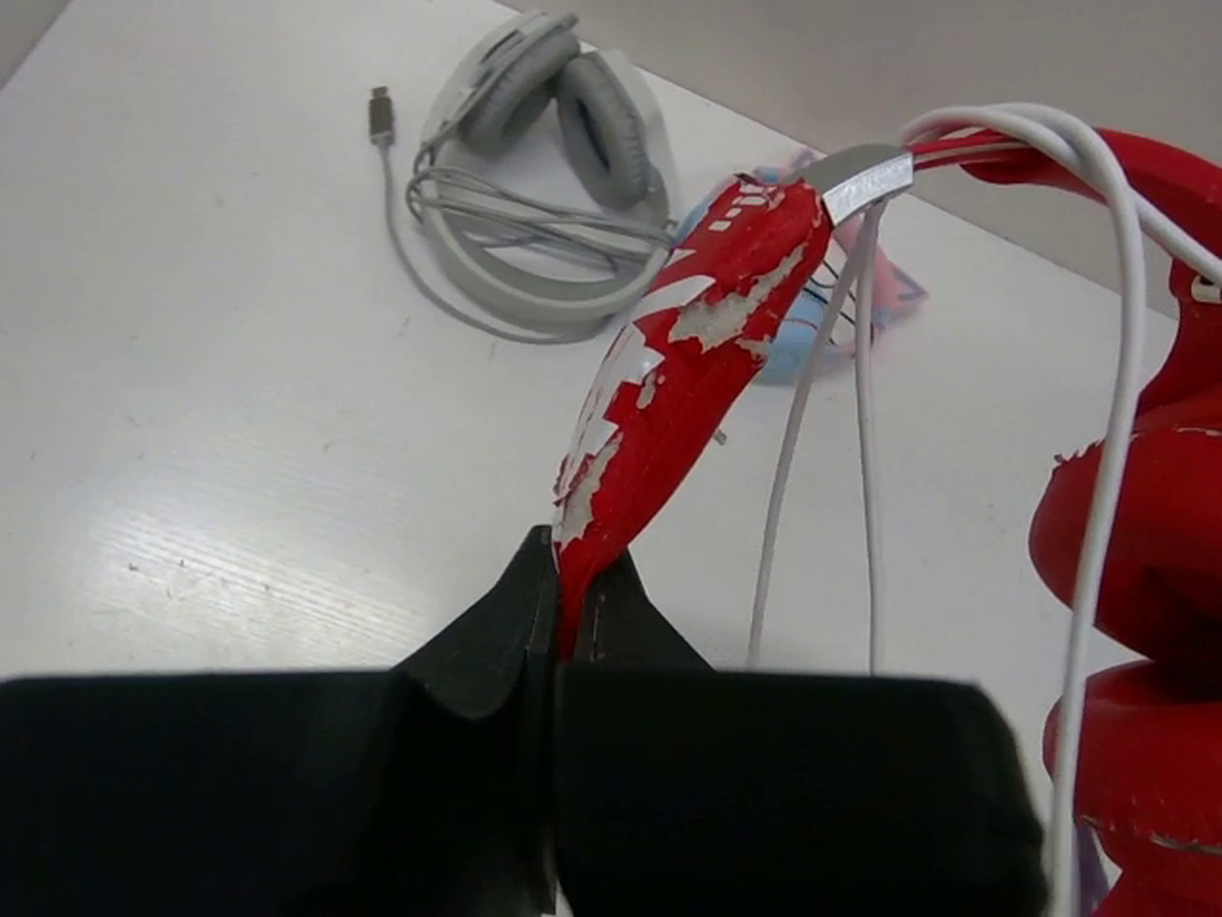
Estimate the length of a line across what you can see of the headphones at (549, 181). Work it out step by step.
True size ≈ 20.0 cm
Endpoints: (465, 293), (635, 69)
Apparent size = √((635 − 465)² + (293 − 69)²) = 281 px
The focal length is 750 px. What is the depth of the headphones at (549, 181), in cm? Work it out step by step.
Distance = focal length × true size / apparent size = 750 × 20.0 / 281 = 53.4 cm
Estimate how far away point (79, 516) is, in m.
0.440
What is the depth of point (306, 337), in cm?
50.9
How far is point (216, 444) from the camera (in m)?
0.473
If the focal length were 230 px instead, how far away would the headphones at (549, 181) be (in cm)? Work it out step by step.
Distance = focal length × true size / apparent size = 230 × 20.0 / 281 = 16.4 cm
